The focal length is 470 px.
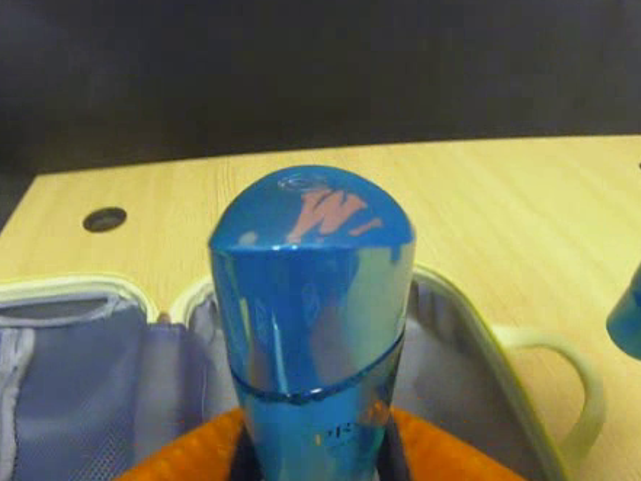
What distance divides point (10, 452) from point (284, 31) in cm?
53.9

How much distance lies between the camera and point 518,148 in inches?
25.91

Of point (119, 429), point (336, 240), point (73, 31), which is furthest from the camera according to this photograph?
point (73, 31)

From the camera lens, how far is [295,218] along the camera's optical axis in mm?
80

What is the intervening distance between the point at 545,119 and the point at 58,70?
0.714 m

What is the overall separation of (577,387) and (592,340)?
0.212 ft

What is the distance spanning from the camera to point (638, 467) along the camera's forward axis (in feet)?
0.772

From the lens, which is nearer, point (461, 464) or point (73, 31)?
point (461, 464)

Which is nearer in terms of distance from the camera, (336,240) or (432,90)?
(336,240)

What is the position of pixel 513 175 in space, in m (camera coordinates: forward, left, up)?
(0.594, -0.266, 0.099)

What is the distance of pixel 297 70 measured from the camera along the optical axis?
1.766ft

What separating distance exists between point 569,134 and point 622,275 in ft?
1.273

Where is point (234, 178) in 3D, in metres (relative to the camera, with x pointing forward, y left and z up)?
(0.577, 0.109, 0.089)

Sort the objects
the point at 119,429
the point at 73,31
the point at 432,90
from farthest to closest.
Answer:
the point at 432,90 → the point at 73,31 → the point at 119,429

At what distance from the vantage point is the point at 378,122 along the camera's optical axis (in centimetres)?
62.0

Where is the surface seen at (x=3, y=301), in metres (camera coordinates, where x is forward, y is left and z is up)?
(0.312, 0.256, -0.061)

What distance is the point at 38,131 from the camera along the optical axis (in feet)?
1.714

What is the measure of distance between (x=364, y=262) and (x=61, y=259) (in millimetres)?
458

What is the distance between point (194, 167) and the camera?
0.599 metres

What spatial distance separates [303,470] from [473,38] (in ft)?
1.979

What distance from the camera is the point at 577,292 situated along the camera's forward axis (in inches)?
15.95

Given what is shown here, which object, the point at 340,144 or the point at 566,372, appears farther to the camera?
the point at 340,144

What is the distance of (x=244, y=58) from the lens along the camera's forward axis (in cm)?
51.2
